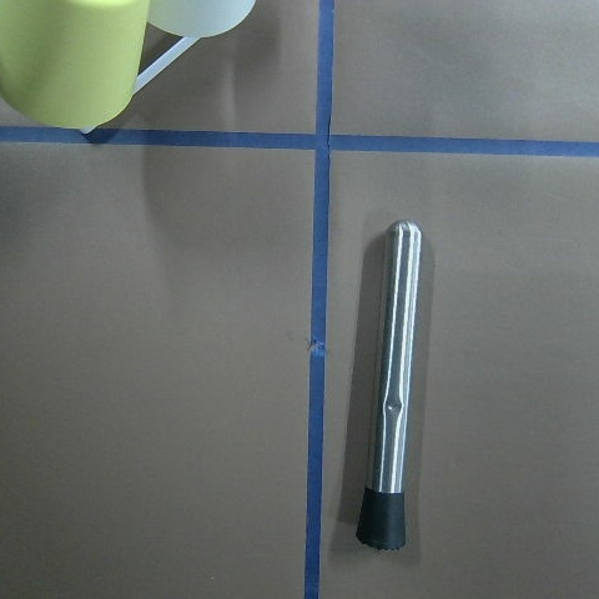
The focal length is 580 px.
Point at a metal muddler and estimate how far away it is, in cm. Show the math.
Pixel: (381, 523)
Edge pixels: (380, 548), (397, 223)
Span in the image = √((397 - 380)² + (548 - 223)²) = 325 px
Actual span ≈ 20.6 cm
Distance = focal length · actual span / span in the image = 580 · 20.6 / 325 = 36.8 cm
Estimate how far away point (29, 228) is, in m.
0.376
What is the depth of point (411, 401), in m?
0.386
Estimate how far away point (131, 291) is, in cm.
38.0
